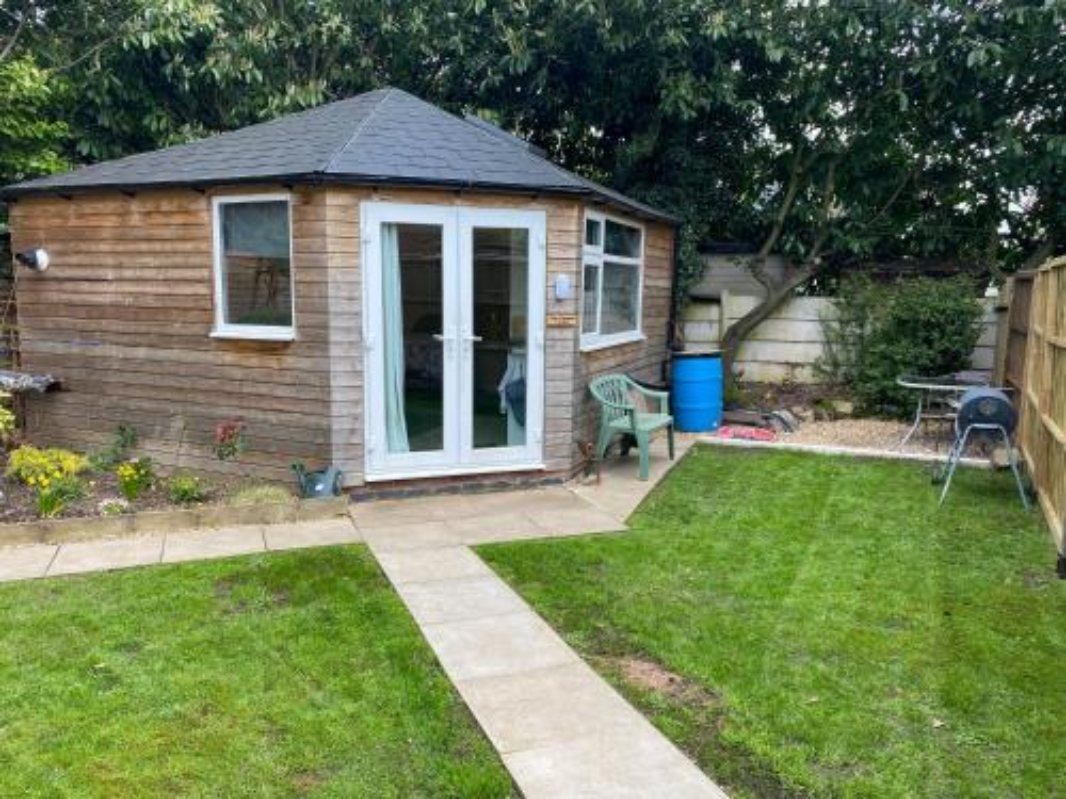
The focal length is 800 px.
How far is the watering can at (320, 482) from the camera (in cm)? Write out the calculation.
Edge pixels: (292, 473), (342, 473)
True size ≈ 36.1 cm
Size in the image = 342 - 292 = 50 px
Depth = focal length × true size / size in the image = 800 × 36.1 / 50 = 577.6 cm
